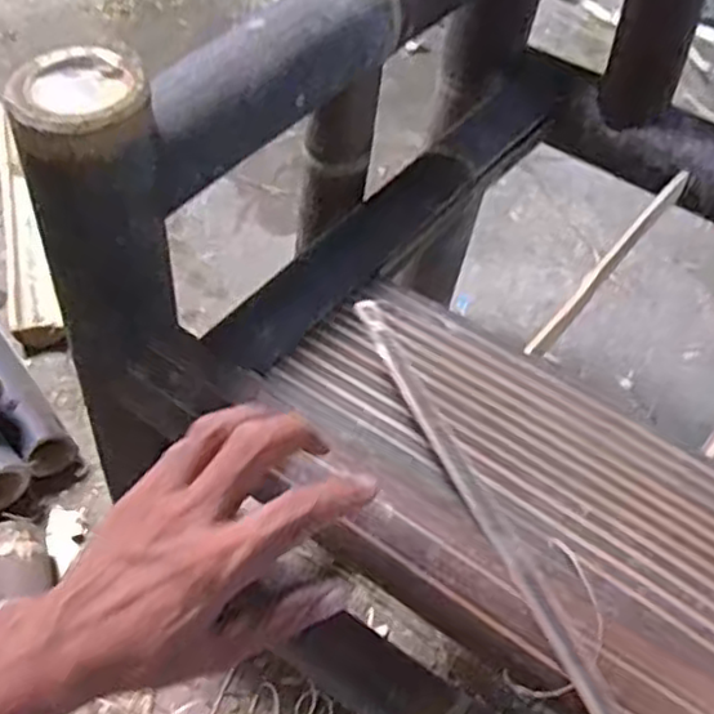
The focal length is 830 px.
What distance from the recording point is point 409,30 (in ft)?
2.126

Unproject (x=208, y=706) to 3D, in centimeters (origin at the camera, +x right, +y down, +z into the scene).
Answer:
(-13.7, 32.3, 71.0)

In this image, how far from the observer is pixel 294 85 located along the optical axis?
0.568 meters

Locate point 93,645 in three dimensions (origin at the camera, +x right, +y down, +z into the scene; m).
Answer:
(-0.114, 0.125, 0.335)

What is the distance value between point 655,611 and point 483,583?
0.100m

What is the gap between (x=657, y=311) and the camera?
1141mm

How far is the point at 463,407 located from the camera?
533 millimetres

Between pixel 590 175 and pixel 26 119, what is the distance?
3.454 feet

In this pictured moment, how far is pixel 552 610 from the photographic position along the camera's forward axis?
444mm

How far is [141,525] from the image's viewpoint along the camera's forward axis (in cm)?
36.4

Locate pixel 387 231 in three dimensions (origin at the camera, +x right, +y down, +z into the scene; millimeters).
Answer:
(19, -85, 661)

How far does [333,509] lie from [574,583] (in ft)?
0.564

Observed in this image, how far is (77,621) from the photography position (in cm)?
33.8

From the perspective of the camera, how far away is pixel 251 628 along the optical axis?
36.1 centimetres

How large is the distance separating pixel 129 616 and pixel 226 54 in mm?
349

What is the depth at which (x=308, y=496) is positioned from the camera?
1.210 ft
